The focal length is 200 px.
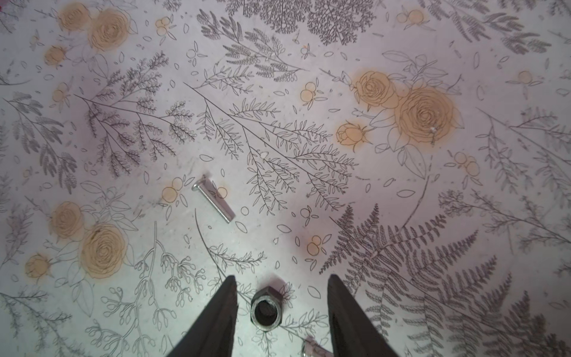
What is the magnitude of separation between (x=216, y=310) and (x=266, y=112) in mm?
129

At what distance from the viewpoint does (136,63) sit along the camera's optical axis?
17.5 cm

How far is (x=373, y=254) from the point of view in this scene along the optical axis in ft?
0.46

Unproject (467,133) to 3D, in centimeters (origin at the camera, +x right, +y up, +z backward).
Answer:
(13.6, 2.8, -14.6)

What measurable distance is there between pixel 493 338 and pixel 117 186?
287 millimetres

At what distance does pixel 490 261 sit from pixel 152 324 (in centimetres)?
24.1

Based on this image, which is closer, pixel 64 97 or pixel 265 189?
pixel 265 189

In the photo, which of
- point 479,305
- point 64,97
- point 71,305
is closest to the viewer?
point 479,305

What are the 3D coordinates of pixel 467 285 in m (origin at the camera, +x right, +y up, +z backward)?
(0.124, -0.069, -0.134)

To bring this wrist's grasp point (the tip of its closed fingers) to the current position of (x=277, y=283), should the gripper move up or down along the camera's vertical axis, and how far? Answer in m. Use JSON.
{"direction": "down", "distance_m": 0.022}

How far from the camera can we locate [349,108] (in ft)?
0.51

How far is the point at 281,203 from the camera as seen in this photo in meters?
0.15

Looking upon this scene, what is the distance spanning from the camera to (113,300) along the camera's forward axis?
0.496 ft

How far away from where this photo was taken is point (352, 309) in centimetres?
7.2

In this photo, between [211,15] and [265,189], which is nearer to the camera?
[265,189]

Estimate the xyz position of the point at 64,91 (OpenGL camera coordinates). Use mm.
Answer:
(-194, 69, -178)

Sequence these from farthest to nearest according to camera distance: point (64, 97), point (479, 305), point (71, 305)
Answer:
point (64, 97) → point (71, 305) → point (479, 305)

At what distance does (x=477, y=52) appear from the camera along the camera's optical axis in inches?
6.04

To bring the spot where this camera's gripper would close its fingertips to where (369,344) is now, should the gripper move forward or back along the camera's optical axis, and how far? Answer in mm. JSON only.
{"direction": "back", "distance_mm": 36}

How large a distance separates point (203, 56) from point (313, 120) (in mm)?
108

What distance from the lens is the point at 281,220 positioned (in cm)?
14.9

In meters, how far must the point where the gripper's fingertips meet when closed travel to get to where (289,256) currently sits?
0.05

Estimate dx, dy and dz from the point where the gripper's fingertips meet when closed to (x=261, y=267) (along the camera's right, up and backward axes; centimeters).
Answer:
(-1.6, -1.2, -5.1)

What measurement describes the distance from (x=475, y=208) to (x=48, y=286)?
323mm

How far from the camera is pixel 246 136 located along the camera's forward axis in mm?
159

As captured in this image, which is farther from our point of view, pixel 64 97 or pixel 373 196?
pixel 64 97

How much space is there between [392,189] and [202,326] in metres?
0.14
